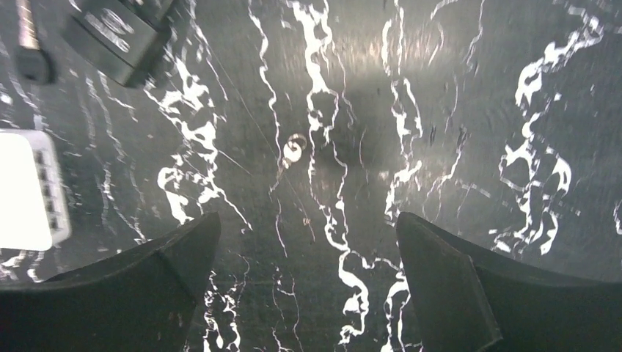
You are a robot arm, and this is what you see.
depth at the spot at pixel 200,155	262 millimetres.
the spot at pixel 160,231 z distance from camera	286 millimetres.
nearer of the spot at pixel 147,265 and the spot at pixel 316,282	The spot at pixel 147,265.
